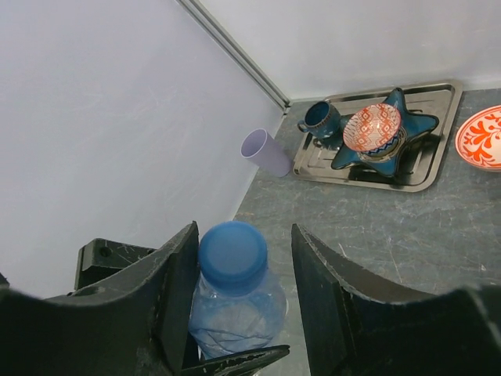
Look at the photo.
Let me know the depth of the round blue cap.
About 138 mm.

Which direction and how far sideways to align the fingertips with the round blue cap?
Left 5 mm.

